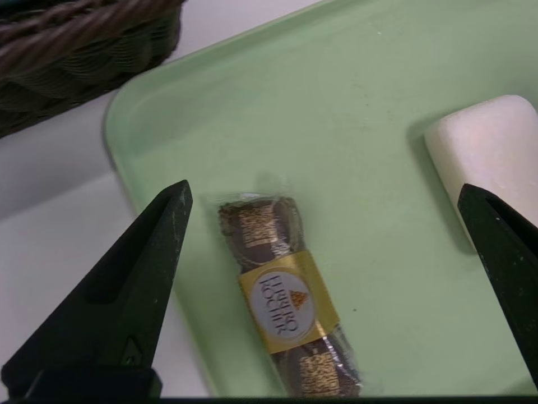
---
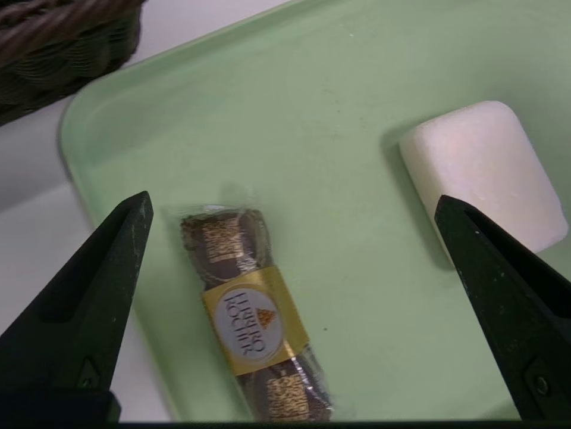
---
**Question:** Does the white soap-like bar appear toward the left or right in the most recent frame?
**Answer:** right

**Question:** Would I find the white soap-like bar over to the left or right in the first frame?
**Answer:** right

